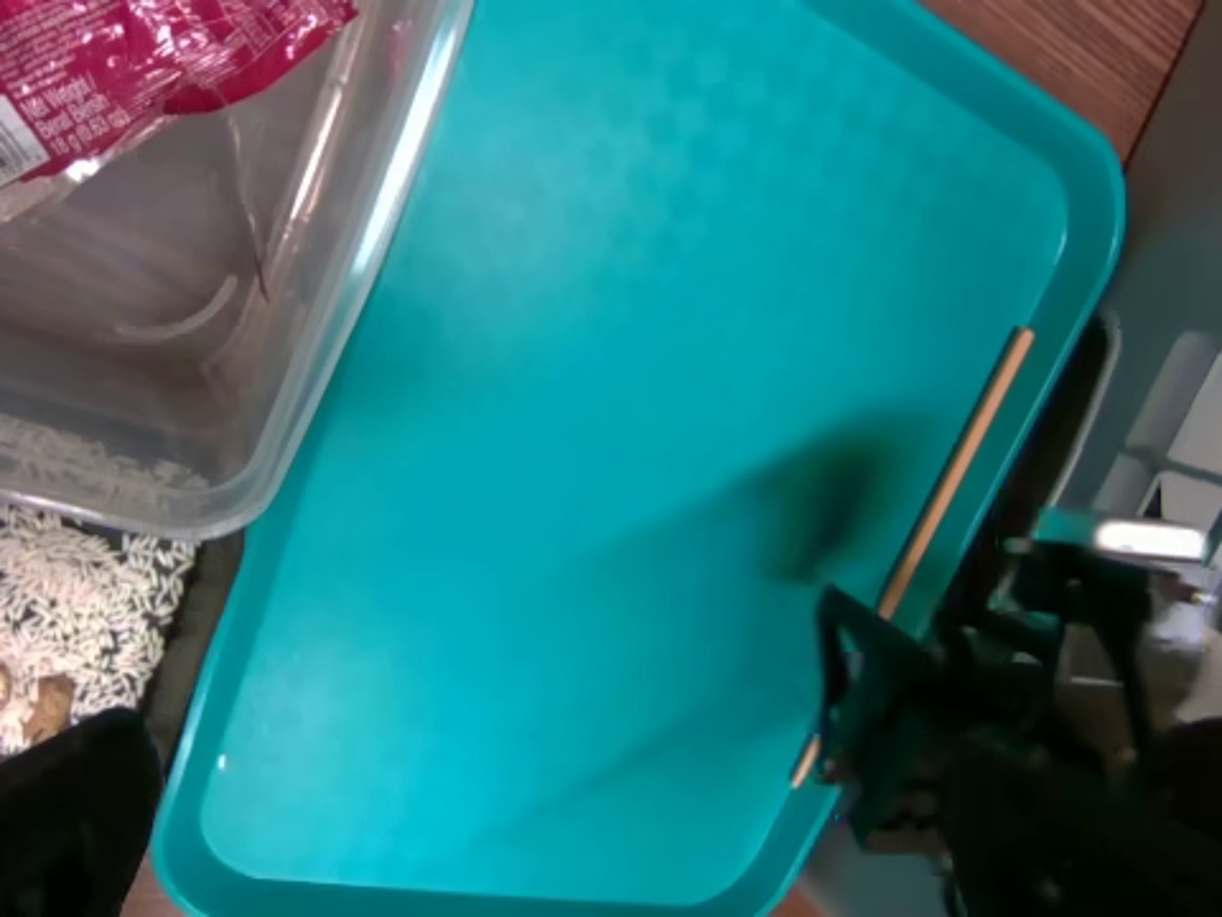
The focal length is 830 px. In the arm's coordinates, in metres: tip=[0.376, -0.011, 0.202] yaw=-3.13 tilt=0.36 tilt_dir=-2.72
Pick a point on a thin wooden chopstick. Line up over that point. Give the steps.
Thin wooden chopstick: pixel (1022, 340)
Going straight down, the gripper lands at: (353, 378)
Offset right in the image: about 0.288 m
Offset up in the image: about 0.003 m
Image right, in the arm's axes = (cos(yaw), sin(yaw)) = (cos(-3.13), sin(-3.13)) = (-1.000, -0.012)
Image up, in the arm's axes = (-sin(yaw), cos(yaw)) = (0.012, -1.000)
Move = offset right * image right + offset up * image up = 0.288 * (-1.000, -0.012) + 0.003 * (0.012, -1.000) = (-0.288, -0.006) m
Goal = tip + move = (0.376, -0.011) + (-0.288, -0.006) = (0.088, -0.017) m
Length of the move = sqrt((-0.288)^2 + (-0.006)^2) = 0.288 m
Lined up before the move (within 0.02 m)? 0.288 >= 0.02, so no
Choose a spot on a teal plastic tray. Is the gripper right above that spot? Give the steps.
Teal plastic tray: pixel (757, 202)
Going straight down, the gripper lands at: (353, 378)
Offset right in the image: about 0.151 m
Offset up in the image: about 0.059 m
Image right, in the arm's axes = (cos(yaw), sin(yaw)) = (cos(-3.13), sin(-3.13)) = (-1.000, -0.012)
Image up, in the arm's axes = (-sin(yaw), cos(yaw)) = (0.012, -1.000)
Move = offset right * image right + offset up * image up = 0.151 * (-1.000, -0.012) + 0.059 * (0.012, -1.000) = (-0.150, -0.061) m
Goal = tip + move = (0.376, -0.011) + (-0.150, -0.061) = (0.226, -0.072) m
Length of the move = sqrt((-0.150)^2 + (-0.061)^2) = 0.162 m
Lined up (within 0.02 m)? 0.162 >= 0.02, so no
